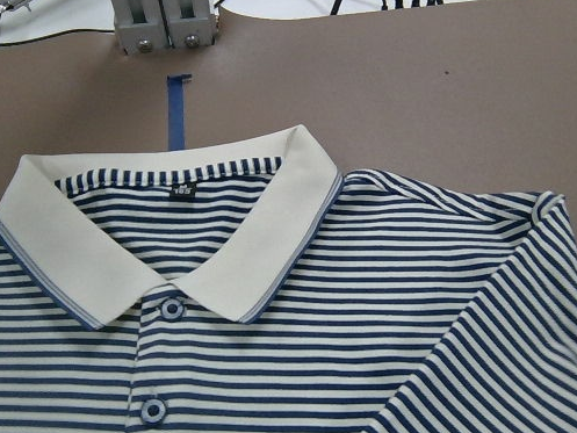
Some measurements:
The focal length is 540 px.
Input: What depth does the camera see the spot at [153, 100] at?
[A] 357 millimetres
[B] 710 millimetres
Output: [A]
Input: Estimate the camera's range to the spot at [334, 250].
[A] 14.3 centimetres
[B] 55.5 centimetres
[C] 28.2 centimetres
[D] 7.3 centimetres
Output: [C]
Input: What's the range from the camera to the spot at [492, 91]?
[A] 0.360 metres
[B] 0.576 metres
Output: [A]
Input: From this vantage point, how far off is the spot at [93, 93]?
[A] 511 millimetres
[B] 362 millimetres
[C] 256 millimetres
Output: [B]
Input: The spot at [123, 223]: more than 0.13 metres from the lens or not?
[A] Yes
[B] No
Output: [A]
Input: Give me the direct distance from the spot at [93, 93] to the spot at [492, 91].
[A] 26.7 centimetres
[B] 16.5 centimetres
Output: [A]
